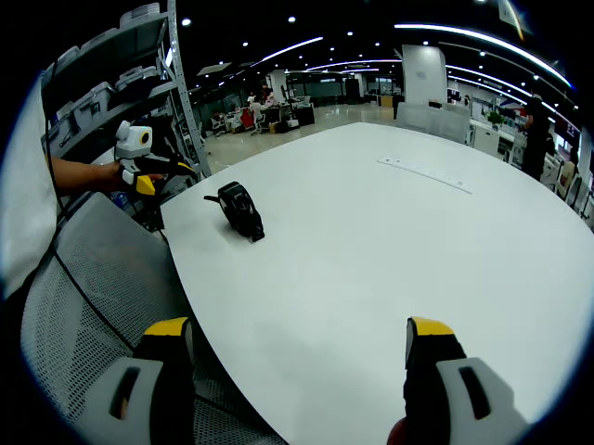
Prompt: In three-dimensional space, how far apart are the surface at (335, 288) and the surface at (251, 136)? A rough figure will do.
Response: 493 cm

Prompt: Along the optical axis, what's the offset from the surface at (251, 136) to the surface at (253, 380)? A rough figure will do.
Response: -421 cm

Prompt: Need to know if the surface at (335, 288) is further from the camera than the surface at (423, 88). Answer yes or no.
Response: no

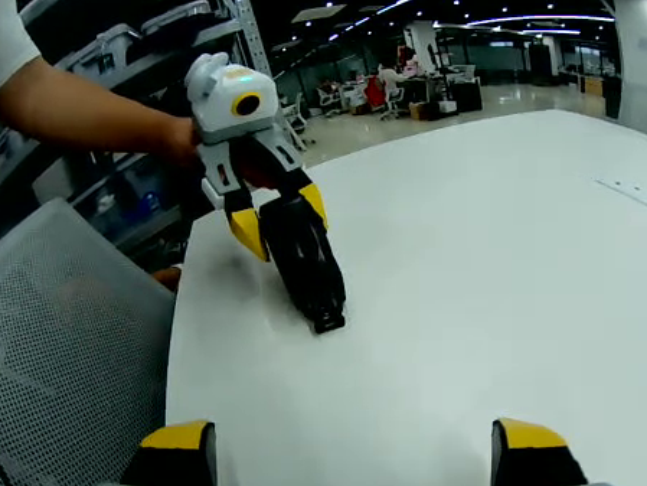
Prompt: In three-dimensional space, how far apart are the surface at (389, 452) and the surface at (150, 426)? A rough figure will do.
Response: 20 cm

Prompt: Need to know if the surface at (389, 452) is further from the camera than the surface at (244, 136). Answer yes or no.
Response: no

